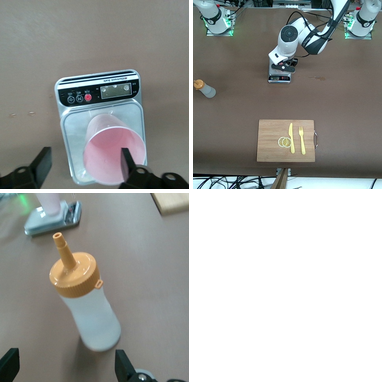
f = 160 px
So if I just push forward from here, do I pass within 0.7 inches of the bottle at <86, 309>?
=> No
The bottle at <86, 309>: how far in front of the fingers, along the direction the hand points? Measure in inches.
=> 1.2
